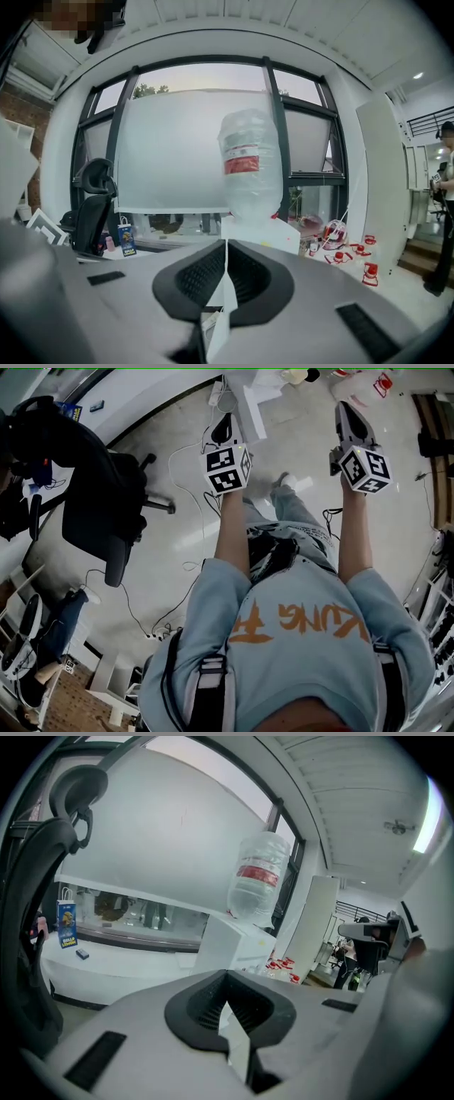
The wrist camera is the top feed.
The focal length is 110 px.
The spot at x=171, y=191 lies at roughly 39 inches from the camera.
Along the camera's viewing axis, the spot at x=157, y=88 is 40 inches out.
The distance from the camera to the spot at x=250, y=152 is 16 inches.
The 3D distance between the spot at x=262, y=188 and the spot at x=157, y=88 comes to 62 inches.
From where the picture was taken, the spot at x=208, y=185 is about 39 inches away.
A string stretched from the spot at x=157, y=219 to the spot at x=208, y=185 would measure 26 inches.
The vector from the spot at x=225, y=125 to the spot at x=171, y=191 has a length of 31 inches.
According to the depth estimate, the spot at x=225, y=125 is 18 inches from the camera.
